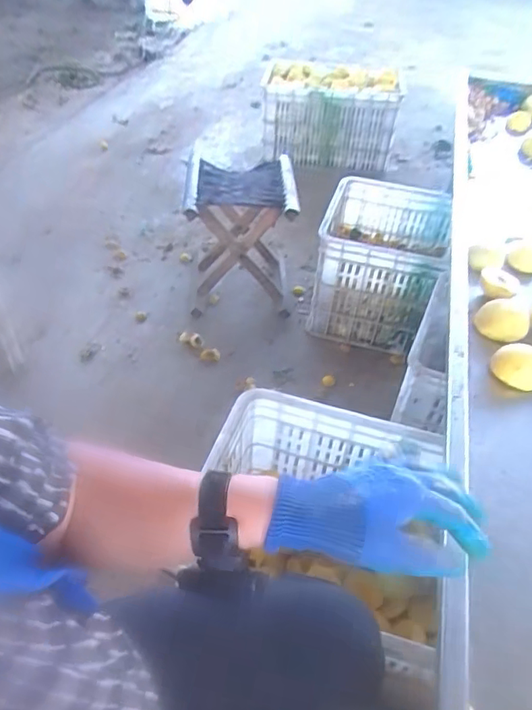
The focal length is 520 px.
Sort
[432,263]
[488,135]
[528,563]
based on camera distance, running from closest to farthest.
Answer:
[528,563], [432,263], [488,135]

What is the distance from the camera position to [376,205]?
1560 millimetres

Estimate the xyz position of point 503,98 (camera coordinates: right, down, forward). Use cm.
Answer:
(65.1, -68.1, 162.9)

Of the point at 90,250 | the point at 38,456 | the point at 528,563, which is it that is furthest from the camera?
the point at 90,250

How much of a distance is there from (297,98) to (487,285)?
158.0 centimetres

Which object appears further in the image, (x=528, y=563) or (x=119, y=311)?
(x=119, y=311)

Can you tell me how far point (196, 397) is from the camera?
1.284 m

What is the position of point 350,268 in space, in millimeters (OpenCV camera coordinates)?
(197, -189, 1306)

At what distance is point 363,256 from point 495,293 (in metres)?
0.467

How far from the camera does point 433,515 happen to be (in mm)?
381

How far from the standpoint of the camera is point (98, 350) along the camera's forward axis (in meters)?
1.369

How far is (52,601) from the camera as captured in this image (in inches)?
9.50

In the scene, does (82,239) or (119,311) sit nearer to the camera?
(119,311)

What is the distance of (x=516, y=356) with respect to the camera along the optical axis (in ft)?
2.323

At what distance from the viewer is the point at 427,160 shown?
2.455 metres

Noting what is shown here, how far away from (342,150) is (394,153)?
1.135 feet

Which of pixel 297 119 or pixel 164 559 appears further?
pixel 297 119

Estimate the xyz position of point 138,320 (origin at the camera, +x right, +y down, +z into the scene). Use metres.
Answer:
(-0.360, -0.084, 1.480)

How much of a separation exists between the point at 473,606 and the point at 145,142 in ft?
8.421

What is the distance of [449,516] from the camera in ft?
1.257

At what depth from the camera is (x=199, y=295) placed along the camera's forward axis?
1.548 meters

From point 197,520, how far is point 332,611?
17.6cm

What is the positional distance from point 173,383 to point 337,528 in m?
1.013
